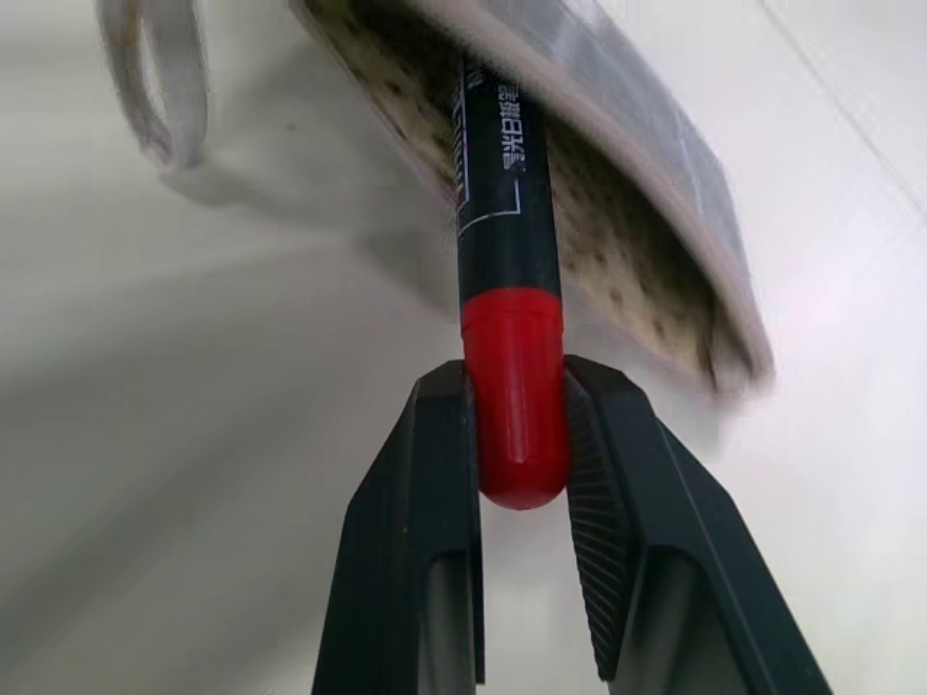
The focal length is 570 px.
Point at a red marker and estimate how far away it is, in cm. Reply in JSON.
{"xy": [506, 245], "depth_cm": 9.9}
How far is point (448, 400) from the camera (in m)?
0.079
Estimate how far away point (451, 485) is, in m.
0.065
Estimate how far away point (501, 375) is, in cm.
9.1
